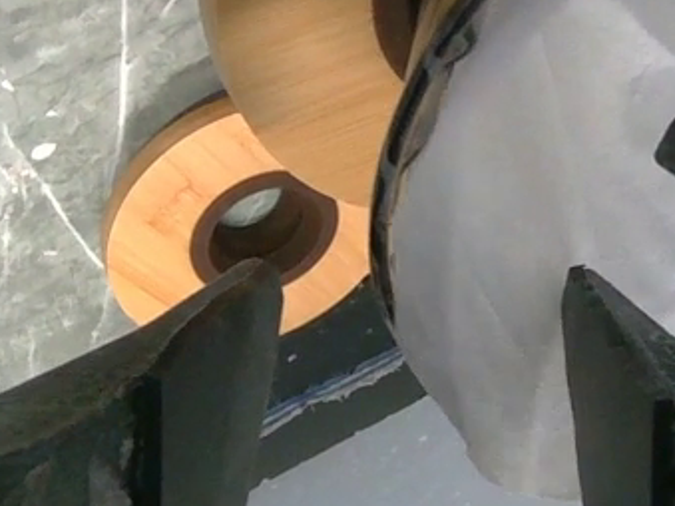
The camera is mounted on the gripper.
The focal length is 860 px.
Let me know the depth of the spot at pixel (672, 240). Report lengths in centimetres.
13.8 cm
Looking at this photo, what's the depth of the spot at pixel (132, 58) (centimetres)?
30.6 cm
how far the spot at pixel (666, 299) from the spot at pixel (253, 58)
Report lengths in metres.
0.085 m
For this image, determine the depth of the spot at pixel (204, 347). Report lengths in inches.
4.3 in
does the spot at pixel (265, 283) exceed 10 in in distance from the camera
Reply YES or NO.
NO
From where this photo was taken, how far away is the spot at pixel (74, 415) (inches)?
3.4 in
